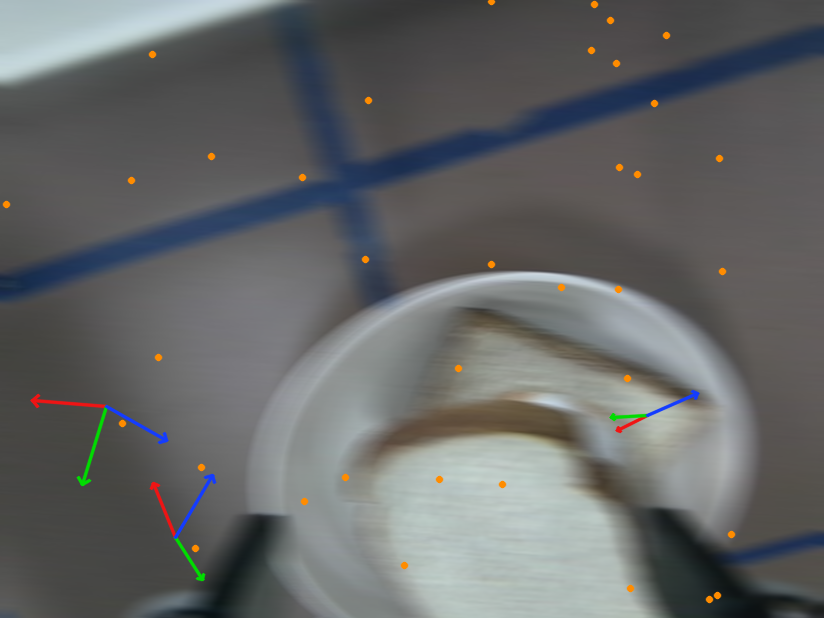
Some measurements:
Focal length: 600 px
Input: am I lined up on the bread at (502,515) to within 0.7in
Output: No
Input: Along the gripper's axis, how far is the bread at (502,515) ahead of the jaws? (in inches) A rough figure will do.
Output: That'd be 2in.
